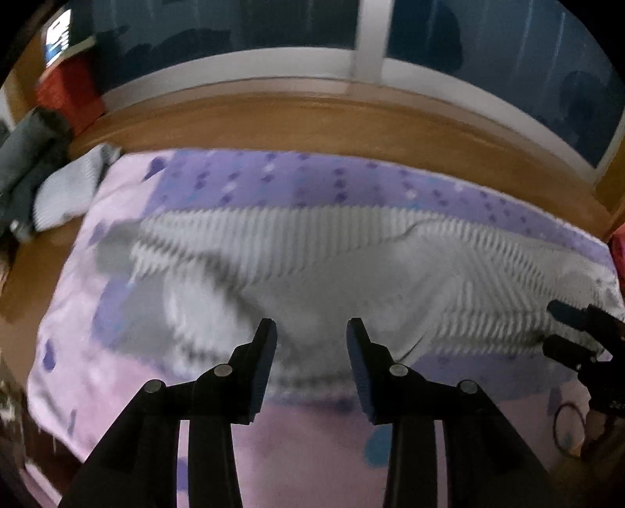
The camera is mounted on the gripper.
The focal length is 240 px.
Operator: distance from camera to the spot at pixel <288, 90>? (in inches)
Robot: 9.6 inches
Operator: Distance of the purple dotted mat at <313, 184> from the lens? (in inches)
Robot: 9.9 inches
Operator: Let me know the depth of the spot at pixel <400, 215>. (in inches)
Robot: 9.0 inches
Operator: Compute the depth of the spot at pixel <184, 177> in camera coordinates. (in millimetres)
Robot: 253 millimetres
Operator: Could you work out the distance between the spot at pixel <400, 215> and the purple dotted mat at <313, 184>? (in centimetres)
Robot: 9.9 centimetres
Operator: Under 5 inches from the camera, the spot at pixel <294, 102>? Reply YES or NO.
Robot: NO
